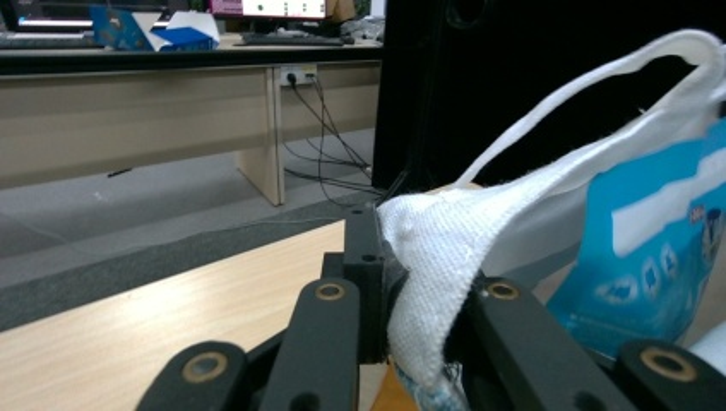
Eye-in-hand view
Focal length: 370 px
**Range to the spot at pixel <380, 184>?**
1.77m.

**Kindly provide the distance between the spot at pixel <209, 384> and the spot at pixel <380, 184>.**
1.73m.

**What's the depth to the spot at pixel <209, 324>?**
0.42m.

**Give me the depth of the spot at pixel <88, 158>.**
1.30m.

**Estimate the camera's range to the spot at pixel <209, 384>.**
0.05m.

